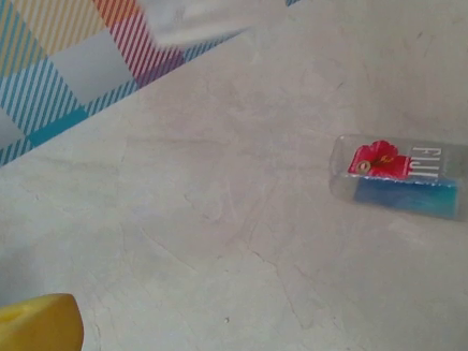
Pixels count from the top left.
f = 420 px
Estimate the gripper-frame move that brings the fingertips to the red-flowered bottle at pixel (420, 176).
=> right: 0.108 meters, down: 0.092 meters, forward: 0.229 meters
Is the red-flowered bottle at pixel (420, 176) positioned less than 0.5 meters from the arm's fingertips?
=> yes
